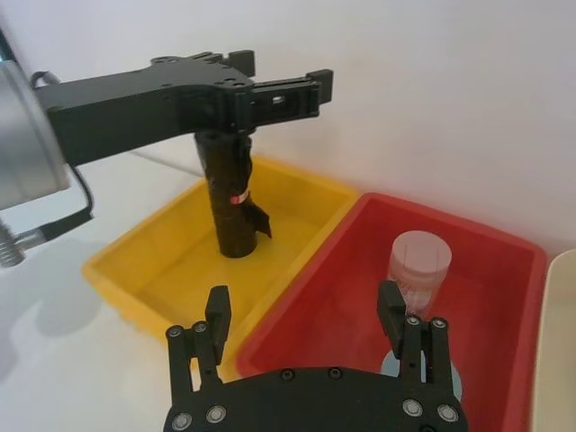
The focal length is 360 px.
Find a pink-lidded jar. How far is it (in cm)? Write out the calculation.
Position in the image: (420, 256)
Edge pixels: (390, 262), (443, 281)
Size in pixels = sqrt((443 - 390)^2 + (281 - 262)^2) = 56 px
Actual size: about 4.6 cm
Depth = focal length * actual size / size in pixels = 360 * 4.6 / 56 = 29.6 cm
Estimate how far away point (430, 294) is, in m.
0.314
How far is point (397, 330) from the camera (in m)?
0.150
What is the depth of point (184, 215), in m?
0.419
